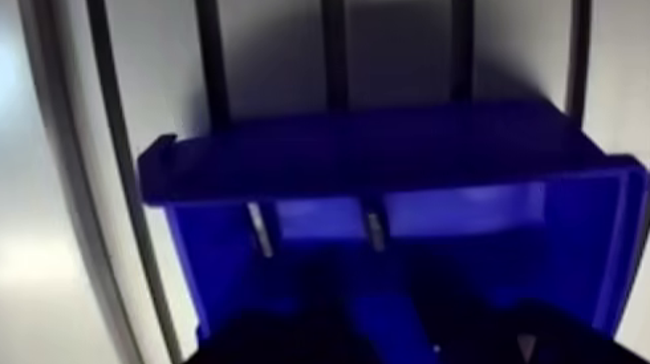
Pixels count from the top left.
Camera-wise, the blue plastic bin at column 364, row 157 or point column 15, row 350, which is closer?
The blue plastic bin at column 364, row 157
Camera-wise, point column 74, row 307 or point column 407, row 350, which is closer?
Point column 407, row 350
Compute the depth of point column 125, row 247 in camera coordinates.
24.5 cm
